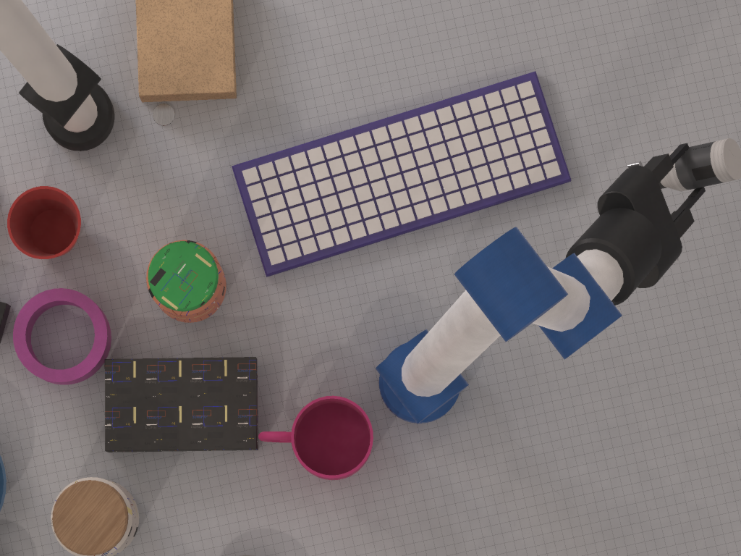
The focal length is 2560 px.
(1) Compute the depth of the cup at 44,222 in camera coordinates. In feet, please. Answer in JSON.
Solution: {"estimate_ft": 9.4}
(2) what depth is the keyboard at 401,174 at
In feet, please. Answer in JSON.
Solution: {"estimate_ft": 9.4}
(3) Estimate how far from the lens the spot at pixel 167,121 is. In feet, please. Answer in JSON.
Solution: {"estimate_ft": 9.4}
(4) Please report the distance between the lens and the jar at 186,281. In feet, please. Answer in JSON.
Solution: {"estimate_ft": 9.0}
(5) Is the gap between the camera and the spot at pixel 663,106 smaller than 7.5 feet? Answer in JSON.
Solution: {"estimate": false}
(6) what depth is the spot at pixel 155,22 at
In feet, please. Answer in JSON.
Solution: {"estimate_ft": 9.3}
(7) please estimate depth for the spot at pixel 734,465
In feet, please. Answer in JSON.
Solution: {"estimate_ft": 9.3}
